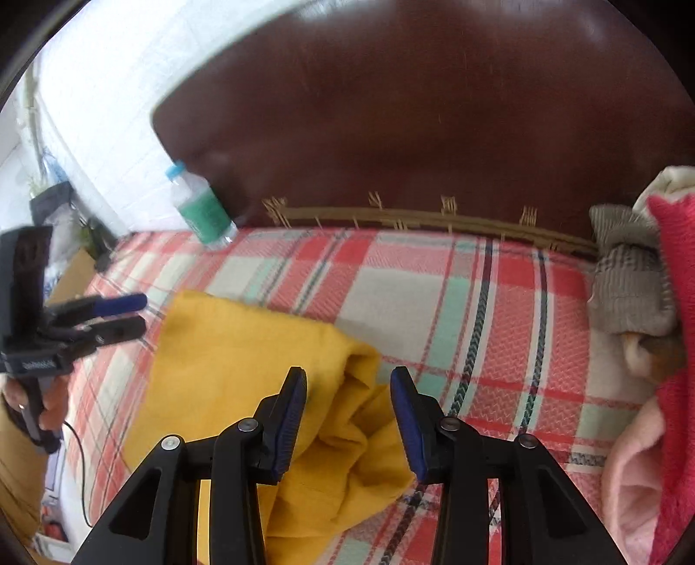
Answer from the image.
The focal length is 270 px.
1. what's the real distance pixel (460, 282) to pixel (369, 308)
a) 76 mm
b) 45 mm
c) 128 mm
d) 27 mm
a)
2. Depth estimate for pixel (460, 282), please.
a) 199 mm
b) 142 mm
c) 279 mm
a)
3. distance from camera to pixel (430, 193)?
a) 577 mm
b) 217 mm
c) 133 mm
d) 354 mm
b)
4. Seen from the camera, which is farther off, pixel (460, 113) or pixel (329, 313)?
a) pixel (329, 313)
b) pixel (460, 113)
a)
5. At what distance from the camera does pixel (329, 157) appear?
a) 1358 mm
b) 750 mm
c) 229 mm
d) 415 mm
c)
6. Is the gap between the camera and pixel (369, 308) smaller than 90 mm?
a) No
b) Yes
a)
